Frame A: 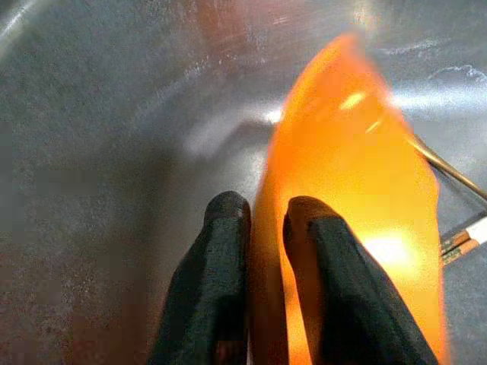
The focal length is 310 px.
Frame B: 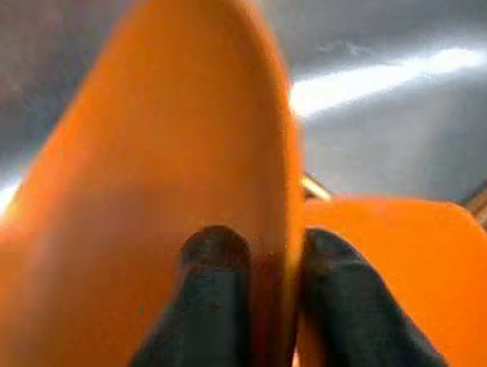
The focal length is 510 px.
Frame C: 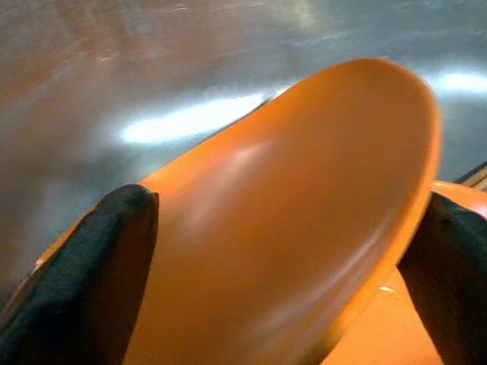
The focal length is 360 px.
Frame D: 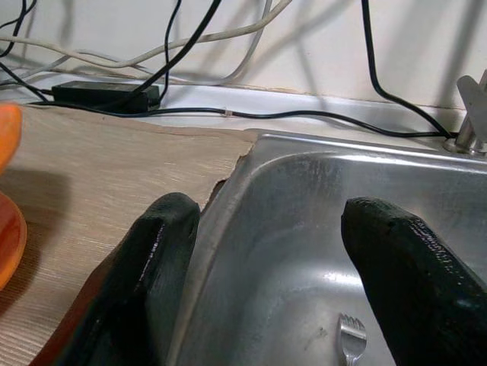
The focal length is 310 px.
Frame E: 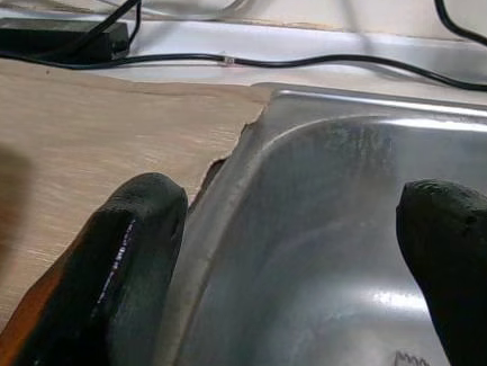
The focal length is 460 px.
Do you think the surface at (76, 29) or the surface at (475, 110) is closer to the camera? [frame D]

The surface at (475, 110)

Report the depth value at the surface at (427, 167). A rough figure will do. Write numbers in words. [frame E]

Thirteen inches

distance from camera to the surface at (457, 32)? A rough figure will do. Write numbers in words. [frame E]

Thirteen inches

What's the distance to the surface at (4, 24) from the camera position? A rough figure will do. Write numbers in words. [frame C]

Eight inches

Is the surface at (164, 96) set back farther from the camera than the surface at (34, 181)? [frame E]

Yes

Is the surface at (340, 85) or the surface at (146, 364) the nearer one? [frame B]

The surface at (146, 364)

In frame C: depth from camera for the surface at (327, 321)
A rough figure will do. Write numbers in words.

Three inches

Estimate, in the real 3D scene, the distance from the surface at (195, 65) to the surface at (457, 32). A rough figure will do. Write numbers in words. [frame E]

Nine inches

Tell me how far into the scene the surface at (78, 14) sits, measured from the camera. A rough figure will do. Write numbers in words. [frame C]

Eight inches

